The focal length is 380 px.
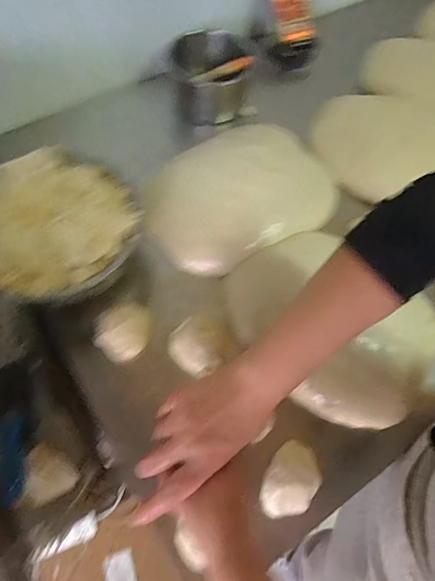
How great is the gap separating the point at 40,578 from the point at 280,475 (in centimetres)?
95.1

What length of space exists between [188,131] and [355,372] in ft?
1.867

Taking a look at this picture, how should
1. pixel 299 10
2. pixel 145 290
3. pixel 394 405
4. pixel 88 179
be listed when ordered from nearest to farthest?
1. pixel 394 405
2. pixel 88 179
3. pixel 145 290
4. pixel 299 10

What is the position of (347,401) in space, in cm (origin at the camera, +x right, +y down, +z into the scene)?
(16.6, 14.2, 48.3)

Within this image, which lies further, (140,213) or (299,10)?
(299,10)

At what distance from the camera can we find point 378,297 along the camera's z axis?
0.317m

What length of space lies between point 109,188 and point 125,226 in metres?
0.080

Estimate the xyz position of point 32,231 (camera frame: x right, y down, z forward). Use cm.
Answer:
(-23.5, -7.5, 47.9)

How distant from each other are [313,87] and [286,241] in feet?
1.760

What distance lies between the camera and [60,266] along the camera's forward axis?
469 millimetres

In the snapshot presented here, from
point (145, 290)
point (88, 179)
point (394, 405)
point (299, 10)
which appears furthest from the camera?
point (299, 10)

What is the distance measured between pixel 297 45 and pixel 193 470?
880 mm

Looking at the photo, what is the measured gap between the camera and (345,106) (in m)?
0.754

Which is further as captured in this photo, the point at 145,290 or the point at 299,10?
the point at 299,10

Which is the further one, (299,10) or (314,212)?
(299,10)

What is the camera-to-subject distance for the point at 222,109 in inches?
28.66

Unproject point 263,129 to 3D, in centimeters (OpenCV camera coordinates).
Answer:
(8.3, -29.3, 68.4)

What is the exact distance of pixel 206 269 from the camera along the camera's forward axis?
1.883 feet

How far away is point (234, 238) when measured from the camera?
57.4 cm

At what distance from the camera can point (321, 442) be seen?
545 mm

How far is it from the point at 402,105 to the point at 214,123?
37.6cm

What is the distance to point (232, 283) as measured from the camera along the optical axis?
567mm

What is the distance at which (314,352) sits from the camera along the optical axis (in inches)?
13.06
